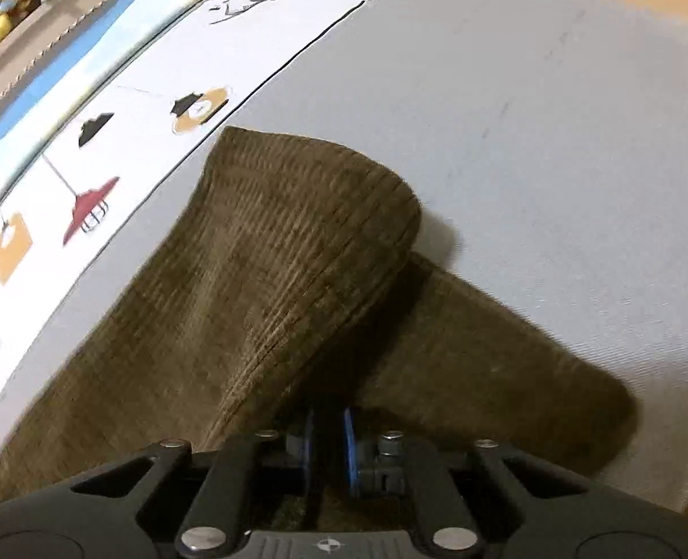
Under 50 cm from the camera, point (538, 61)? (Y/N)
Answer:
Y
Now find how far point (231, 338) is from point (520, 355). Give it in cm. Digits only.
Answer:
11.4
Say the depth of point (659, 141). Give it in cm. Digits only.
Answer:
18.9
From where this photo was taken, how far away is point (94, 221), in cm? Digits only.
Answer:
30.9
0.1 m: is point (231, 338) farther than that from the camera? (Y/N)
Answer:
Y
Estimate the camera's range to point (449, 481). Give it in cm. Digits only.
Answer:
7.3
